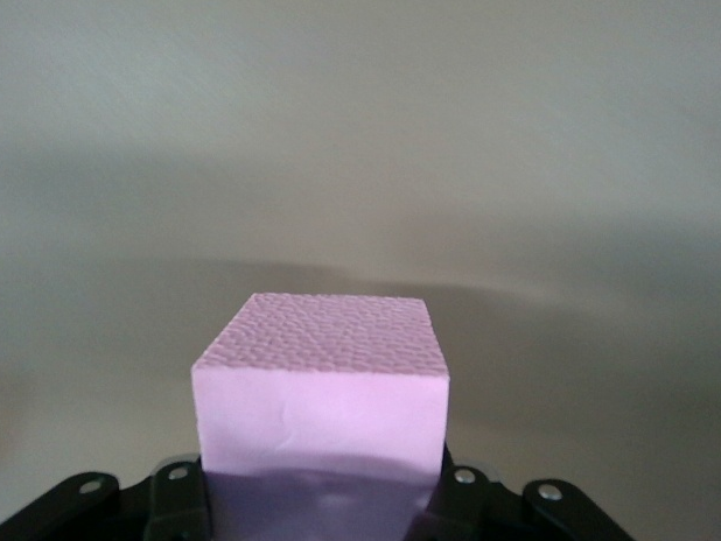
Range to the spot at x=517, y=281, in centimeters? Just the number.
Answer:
23.2
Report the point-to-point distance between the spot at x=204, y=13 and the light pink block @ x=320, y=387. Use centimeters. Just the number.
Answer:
19.0
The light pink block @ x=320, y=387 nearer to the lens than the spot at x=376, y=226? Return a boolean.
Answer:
true
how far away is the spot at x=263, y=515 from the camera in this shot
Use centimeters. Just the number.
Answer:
11.3
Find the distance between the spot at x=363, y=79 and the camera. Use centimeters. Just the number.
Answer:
21.2
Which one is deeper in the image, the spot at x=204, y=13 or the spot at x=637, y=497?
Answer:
spot at x=637, y=497
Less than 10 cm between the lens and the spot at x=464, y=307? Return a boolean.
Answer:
false
